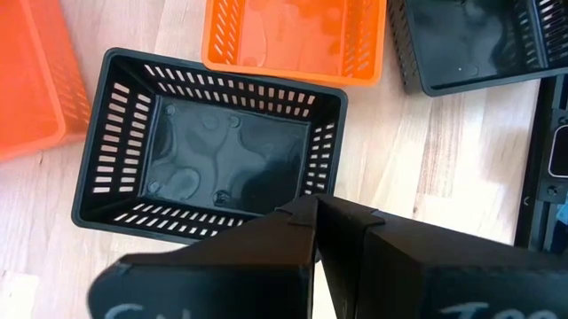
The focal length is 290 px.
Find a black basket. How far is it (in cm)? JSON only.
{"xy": [214, 144], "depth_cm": 23.7}
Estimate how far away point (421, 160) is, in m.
0.244
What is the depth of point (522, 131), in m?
0.249
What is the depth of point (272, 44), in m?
0.243
